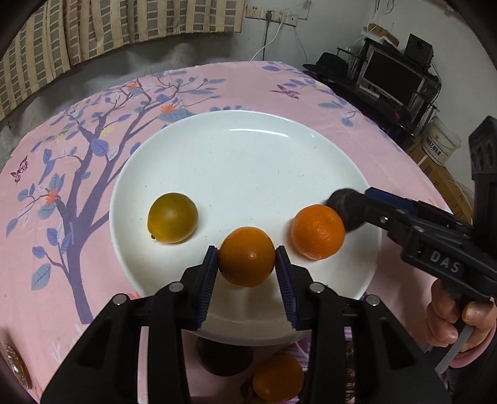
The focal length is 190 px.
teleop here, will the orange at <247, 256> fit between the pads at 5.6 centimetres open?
Yes
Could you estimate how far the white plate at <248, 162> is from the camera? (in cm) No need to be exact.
22 centimetres.
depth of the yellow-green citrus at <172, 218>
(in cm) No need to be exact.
Depth: 13 centimetres.
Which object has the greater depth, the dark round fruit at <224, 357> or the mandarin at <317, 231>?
The mandarin, by depth.
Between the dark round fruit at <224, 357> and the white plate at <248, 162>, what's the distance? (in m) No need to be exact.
I get 0.19 metres.
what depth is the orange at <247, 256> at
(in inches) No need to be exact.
Somewhere near 4 inches.
